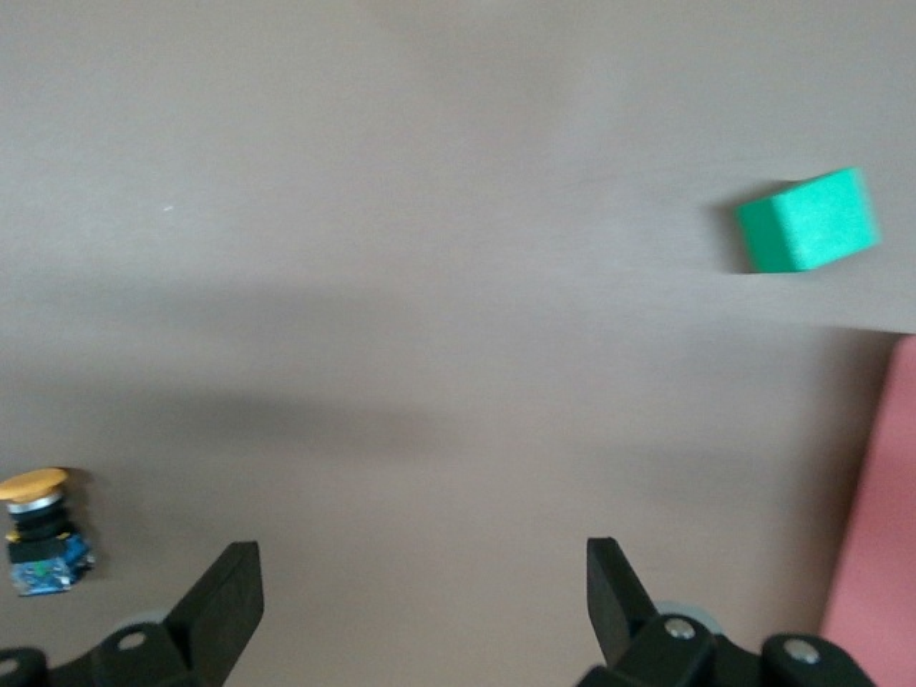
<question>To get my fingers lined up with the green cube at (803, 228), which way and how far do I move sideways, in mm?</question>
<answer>215 millimeters right.</answer>
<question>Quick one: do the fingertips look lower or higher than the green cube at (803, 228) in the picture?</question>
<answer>Lower.</answer>
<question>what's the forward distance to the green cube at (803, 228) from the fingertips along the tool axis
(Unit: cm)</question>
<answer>Approximately 17.3 centimeters.</answer>
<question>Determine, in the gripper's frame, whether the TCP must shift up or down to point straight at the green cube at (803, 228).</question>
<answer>Up.</answer>
